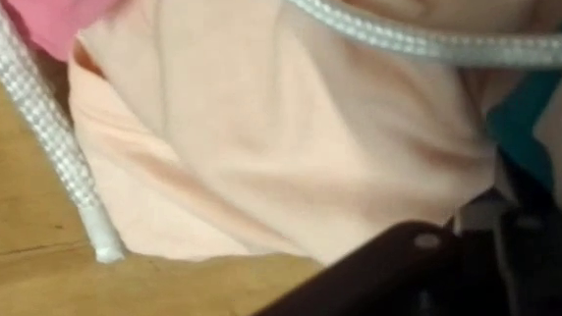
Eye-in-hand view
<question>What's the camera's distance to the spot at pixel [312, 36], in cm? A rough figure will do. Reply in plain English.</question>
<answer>The range from the camera to the spot at pixel [312, 36] is 16 cm.</answer>
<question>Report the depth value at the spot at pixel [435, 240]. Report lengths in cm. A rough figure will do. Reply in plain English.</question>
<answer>Relative to the camera, the spot at pixel [435, 240] sits at a depth of 12 cm.</answer>
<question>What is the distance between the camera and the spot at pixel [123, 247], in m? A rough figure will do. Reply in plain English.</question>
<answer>From the viewpoint of this photo, the spot at pixel [123, 247] is 0.35 m away.</answer>
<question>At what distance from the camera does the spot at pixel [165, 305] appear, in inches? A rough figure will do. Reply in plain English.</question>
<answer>Measured from the camera, the spot at pixel [165, 305] is 15 in away.</answer>
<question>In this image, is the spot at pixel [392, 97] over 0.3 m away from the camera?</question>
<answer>Nope.</answer>
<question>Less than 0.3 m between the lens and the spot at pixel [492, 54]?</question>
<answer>Yep.</answer>
